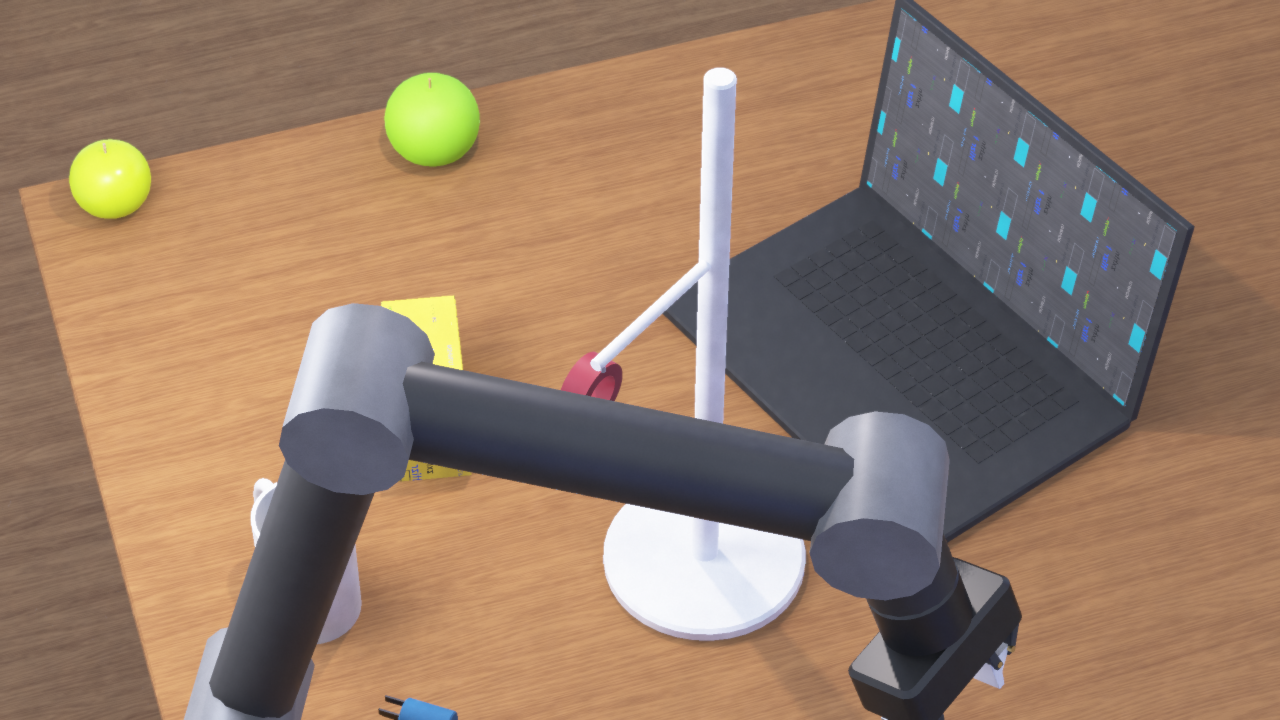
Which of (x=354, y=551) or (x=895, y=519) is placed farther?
(x=354, y=551)

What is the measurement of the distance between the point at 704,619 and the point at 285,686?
393 mm

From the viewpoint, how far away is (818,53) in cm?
275.6

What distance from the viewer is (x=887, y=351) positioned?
8.166 feet

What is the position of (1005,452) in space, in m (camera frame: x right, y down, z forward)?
(0.297, 0.075, 2.416)

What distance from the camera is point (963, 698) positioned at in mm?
2267

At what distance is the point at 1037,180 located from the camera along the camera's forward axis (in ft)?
7.939

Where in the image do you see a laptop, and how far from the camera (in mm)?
(961, 281), 2545 mm

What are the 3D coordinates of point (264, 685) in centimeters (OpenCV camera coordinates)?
(-25.6, 22.2, 202.9)

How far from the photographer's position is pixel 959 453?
95.10 inches

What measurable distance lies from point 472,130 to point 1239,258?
679mm

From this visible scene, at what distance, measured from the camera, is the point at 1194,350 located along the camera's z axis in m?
2.509

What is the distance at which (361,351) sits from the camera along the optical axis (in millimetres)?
1812

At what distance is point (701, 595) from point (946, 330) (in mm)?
352

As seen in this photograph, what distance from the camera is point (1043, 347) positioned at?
8.183ft

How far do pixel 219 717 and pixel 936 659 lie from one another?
505mm

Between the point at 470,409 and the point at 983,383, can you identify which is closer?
the point at 470,409
